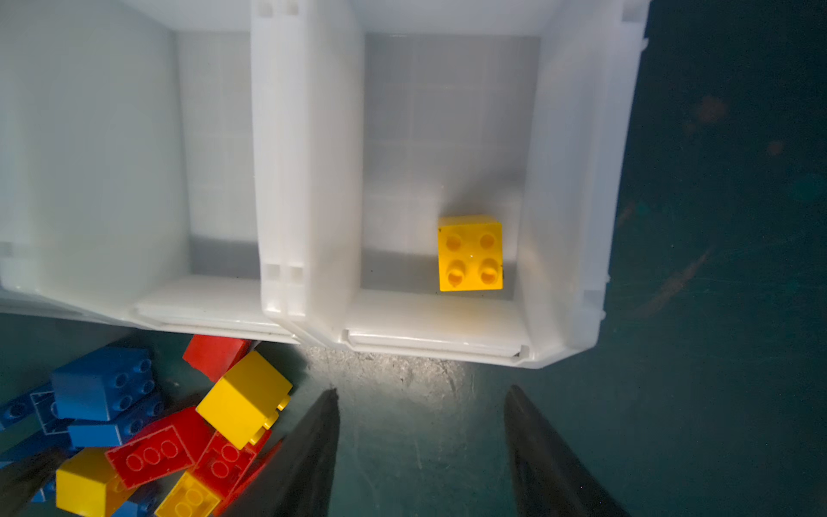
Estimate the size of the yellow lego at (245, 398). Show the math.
True size ≈ 4.3 cm
Edge pixels: (222, 377), (273, 423)
Size in the image = √((273 − 222)² + (423 − 377)²) = 69 px
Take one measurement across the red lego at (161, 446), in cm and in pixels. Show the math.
True size ≈ 3.8 cm
Edge pixels: (150, 423), (173, 472)
Size in the image = √((173 − 150)² + (472 − 423)²) = 54 px
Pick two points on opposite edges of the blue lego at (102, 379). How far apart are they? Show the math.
True size ≈ 4.9 cm
Edge pixels: (93, 351), (115, 417)
Size in the image = √((115 − 93)² + (417 − 351)²) = 70 px
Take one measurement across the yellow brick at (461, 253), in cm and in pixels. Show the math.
True size ≈ 3.1 cm
Edge pixels: (438, 254), (502, 252)
Size in the image = √((502 − 438)² + (254 − 252)²) = 64 px
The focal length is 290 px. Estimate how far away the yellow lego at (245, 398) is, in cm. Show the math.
Depth = focal length × true size / size in the image = 290 × 4.3 / 69 = 18.1 cm
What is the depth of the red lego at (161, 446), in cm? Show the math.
Depth = focal length × true size / size in the image = 290 × 3.8 / 54 = 20.4 cm
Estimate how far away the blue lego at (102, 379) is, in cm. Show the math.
Depth = focal length × true size / size in the image = 290 × 4.9 / 70 = 20.3 cm
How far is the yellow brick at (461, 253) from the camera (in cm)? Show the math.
Depth = focal length × true size / size in the image = 290 × 3.1 / 64 = 14.0 cm
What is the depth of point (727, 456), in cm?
19.5
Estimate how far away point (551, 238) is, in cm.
12.5
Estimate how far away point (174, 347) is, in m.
0.218
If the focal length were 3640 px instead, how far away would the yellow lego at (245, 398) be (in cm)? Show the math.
Depth = focal length × true size / size in the image = 3640 × 4.3 / 69 = 226.8 cm
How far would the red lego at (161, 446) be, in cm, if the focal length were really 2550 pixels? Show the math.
Depth = focal length × true size / size in the image = 2550 × 3.8 / 54 = 179.4 cm
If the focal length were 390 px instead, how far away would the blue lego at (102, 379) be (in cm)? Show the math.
Depth = focal length × true size / size in the image = 390 × 4.9 / 70 = 27.3 cm
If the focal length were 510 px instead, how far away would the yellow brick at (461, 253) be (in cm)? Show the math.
Depth = focal length × true size / size in the image = 510 × 3.1 / 64 = 24.7 cm
